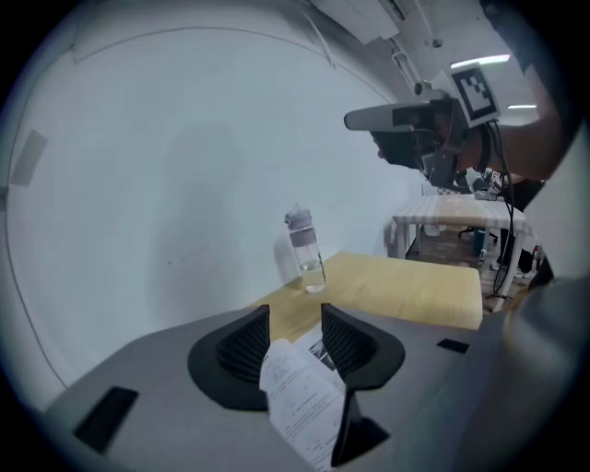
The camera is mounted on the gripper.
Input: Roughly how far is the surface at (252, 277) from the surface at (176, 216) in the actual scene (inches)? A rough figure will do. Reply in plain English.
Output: Around 13 inches.
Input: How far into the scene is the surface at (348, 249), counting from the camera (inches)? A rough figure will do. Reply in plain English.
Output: 32 inches, roughly.
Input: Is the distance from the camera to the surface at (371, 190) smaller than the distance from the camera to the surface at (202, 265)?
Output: Nope
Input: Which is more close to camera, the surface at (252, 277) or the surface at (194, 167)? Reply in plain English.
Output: The nearer one is the surface at (194, 167).
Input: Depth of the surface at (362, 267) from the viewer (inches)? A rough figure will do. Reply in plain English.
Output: It's 21 inches away.
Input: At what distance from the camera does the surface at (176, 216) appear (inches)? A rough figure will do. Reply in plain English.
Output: Roughly 14 inches from the viewpoint.
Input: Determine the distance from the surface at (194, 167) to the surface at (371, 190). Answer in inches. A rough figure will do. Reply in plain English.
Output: Around 41 inches, point to point.
